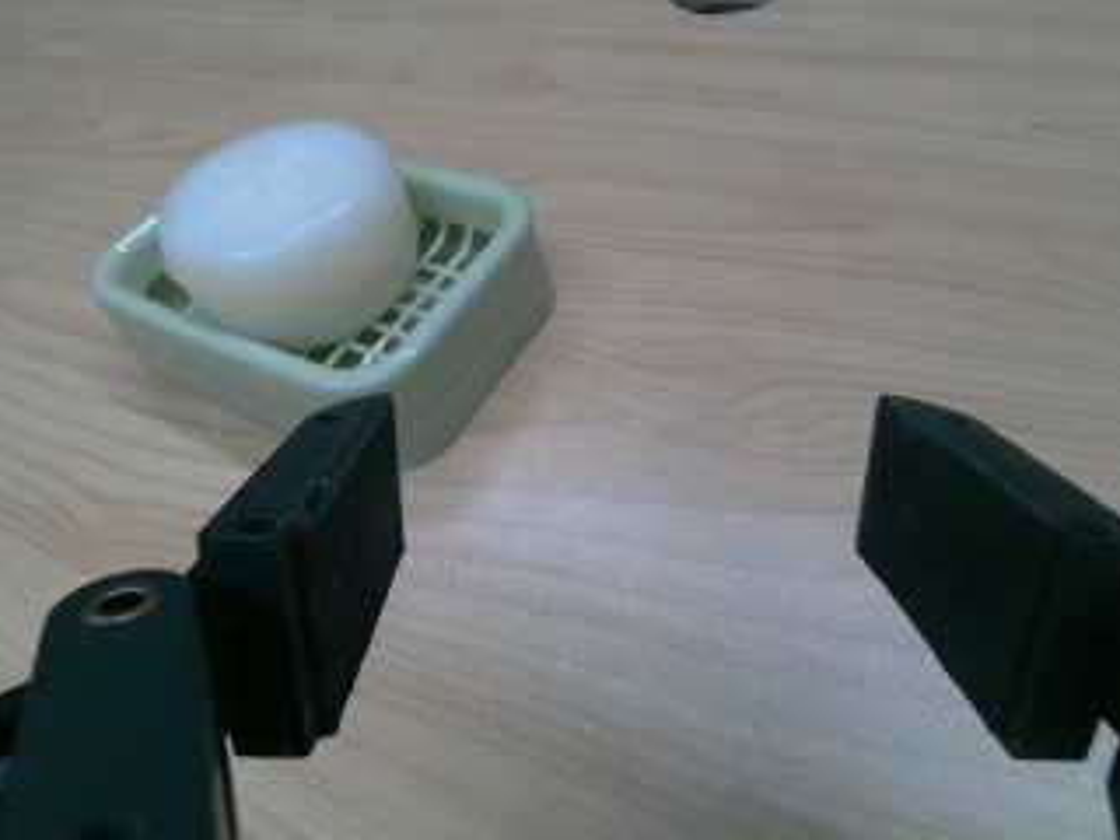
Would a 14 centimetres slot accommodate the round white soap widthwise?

Yes

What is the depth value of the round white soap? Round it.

About 19 centimetres

